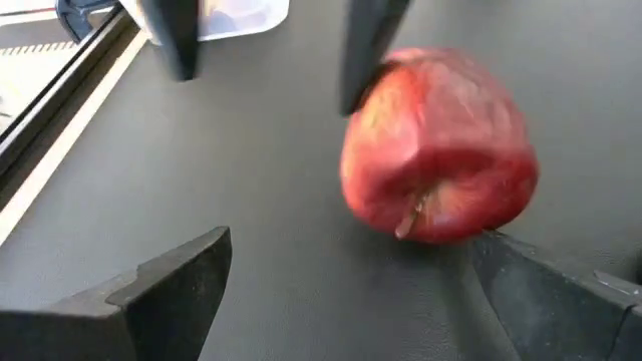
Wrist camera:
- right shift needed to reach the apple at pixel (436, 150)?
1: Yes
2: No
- 1: Yes
